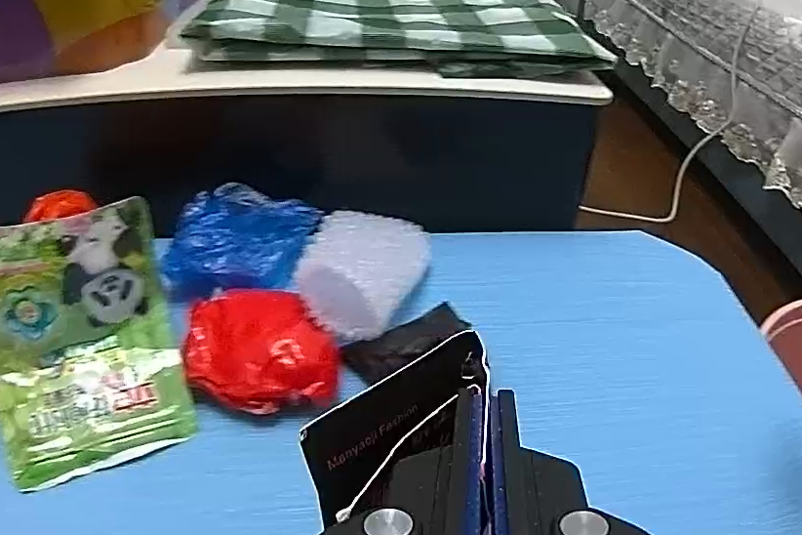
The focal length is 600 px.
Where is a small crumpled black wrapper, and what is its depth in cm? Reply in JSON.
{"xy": [405, 339], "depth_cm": 27.8}
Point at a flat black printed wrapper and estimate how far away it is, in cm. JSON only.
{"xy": [390, 422], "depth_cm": 12.2}
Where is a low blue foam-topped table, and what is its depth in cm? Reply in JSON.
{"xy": [634, 324], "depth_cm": 34.1}
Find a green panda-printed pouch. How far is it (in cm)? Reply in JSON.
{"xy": [83, 334], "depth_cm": 23.1}
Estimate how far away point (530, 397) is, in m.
0.288
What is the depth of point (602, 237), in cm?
40.5
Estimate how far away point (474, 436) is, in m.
0.104
